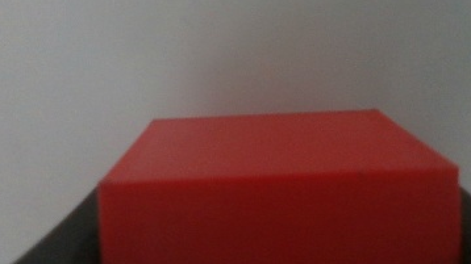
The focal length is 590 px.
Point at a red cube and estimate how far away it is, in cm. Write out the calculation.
Pixel: (272, 206)
Edge pixels: (99, 204), (459, 204)
Size in pixels = 459 - 99 = 360 px
Real size ≈ 5.6 cm
Depth = focal length × real size / size in pixels = 590 × 5.6 / 360 = 9.2 cm
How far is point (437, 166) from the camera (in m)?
0.098
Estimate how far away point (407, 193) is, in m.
0.095
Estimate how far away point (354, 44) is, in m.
0.153
